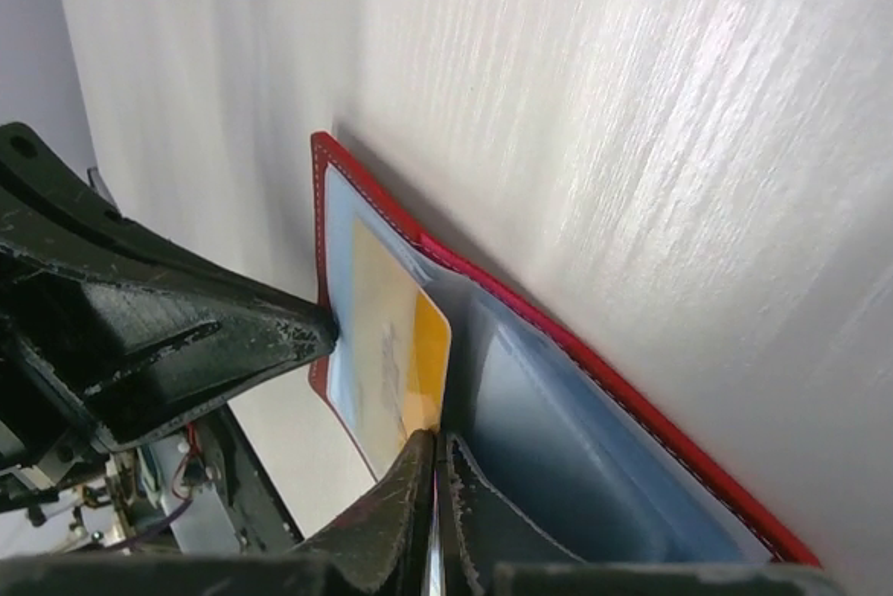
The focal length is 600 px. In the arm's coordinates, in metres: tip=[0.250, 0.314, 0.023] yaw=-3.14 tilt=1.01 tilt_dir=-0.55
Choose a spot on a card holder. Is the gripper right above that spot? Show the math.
Card holder: pixel (569, 442)
Spot straight below the gripper: (474, 427)
Error right in the image ≈ 0.042 m
Error up in the image ≈ 0.021 m, after correcting for the viewing angle (in raw pixels, the point is below the landing spot)
Image right, in the arm's axes = (cos(yaw), sin(yaw)) = (cos(-3.14), sin(-3.14)) = (-1.000, -0.002)
Image up, in the arm's axes = (-sin(yaw), cos(yaw)) = (0.002, -1.000)
Move = error right · image right + error up · image up = 0.042 · (-1.000, -0.002) + 0.021 · (0.002, -1.000) = (-0.042, -0.021) m
New position = tip + move = (0.250, 0.314) + (-0.042, -0.021) = (0.208, 0.293) m
Distance to move = √((-0.042)² + (-0.021)²) = 0.047 m
Lined up (within 0.02 m)? 0.047 ≥ 0.02, so no
